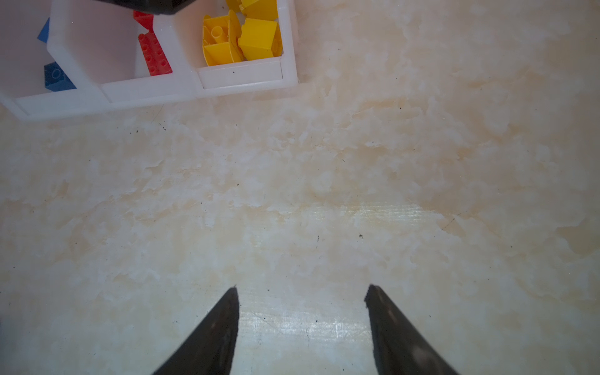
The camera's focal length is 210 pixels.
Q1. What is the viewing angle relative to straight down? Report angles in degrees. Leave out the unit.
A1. 10

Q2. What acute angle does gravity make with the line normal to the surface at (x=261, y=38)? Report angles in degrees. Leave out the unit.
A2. 4

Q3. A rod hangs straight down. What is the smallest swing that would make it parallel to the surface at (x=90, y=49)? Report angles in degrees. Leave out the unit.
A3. 0

